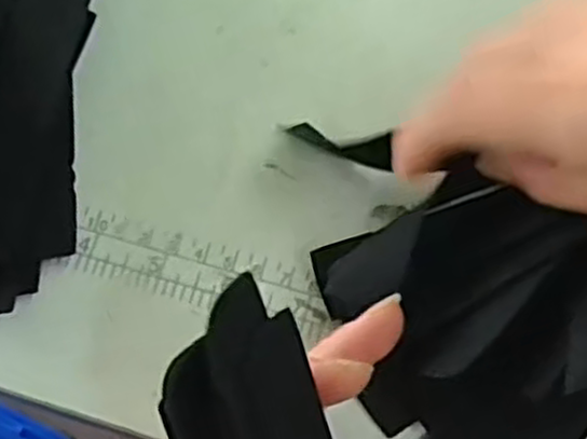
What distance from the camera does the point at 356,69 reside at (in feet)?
0.980

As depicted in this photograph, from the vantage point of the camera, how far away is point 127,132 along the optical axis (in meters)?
0.286

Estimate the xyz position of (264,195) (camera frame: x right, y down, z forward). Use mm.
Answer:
(-10, -8, 282)

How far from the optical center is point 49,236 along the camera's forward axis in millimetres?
264

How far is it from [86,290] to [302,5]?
0.132 m

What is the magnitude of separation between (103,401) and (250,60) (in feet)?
0.436

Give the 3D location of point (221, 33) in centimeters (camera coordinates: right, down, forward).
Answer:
(-2.7, -6.7, 30.4)

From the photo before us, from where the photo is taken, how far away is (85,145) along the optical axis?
0.283m

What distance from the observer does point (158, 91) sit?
0.292m

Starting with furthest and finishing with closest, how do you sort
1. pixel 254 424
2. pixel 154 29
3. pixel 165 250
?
1. pixel 154 29
2. pixel 165 250
3. pixel 254 424

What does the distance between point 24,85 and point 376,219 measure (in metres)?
0.126

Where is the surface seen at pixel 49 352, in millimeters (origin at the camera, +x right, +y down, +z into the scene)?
(-81, 44, 259)

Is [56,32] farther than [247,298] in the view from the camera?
Yes

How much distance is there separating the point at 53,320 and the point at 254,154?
90 millimetres

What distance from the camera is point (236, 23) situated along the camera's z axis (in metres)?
0.306

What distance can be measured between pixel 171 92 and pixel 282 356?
12.6 centimetres

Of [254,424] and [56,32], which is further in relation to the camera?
[56,32]

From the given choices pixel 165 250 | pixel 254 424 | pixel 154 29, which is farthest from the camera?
pixel 154 29

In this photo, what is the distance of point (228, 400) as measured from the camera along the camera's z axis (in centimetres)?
18.8

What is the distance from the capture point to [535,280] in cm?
24.2

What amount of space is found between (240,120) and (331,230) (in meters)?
0.052

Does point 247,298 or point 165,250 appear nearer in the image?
point 247,298

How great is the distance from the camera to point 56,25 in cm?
28.0
